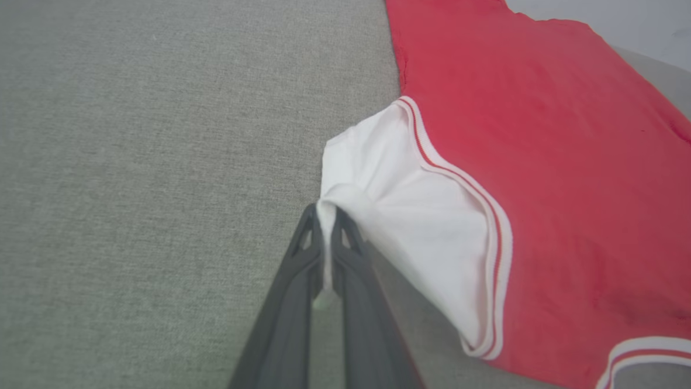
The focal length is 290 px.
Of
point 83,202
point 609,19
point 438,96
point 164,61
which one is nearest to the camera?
point 83,202

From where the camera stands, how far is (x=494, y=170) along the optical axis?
0.217 meters

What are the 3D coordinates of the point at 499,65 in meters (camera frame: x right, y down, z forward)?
(0.162, -0.136, 0.299)

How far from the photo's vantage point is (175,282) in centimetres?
13.1

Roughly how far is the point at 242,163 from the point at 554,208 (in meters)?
0.220

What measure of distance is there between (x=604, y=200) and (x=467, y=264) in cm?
15.9

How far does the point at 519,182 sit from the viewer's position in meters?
0.217

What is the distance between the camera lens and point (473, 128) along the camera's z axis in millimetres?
237

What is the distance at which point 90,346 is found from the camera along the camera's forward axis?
0.373ft

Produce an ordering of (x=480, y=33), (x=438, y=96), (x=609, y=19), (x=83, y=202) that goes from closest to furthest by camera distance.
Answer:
(x=83, y=202) < (x=438, y=96) < (x=480, y=33) < (x=609, y=19)

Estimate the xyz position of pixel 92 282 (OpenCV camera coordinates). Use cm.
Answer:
(-11.6, 4.1, 12.3)

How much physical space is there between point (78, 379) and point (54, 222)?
0.075 m

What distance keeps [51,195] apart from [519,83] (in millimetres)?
379

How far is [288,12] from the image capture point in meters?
0.262

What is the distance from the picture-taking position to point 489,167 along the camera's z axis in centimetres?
21.8

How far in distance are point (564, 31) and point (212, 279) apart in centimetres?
52.2

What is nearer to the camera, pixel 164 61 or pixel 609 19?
pixel 164 61

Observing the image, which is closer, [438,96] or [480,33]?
[438,96]

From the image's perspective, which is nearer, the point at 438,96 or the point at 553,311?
the point at 553,311

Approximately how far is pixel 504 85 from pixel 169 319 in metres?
0.327

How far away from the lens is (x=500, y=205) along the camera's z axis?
190 millimetres

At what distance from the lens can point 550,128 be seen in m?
0.261

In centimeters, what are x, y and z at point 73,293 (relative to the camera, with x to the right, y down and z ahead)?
(-12.2, 4.5, 12.0)
